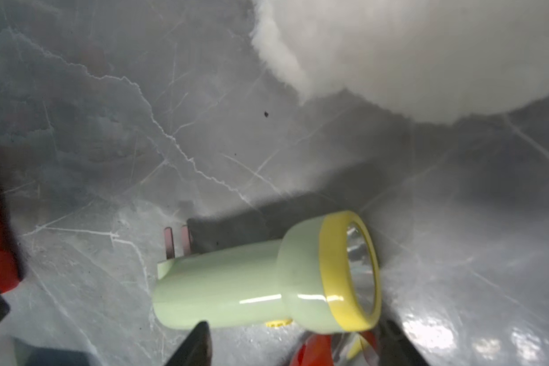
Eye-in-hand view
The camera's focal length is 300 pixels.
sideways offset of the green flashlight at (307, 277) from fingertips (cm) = right by 0.7
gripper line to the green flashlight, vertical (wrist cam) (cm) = up by 0.1
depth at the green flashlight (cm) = 11.5
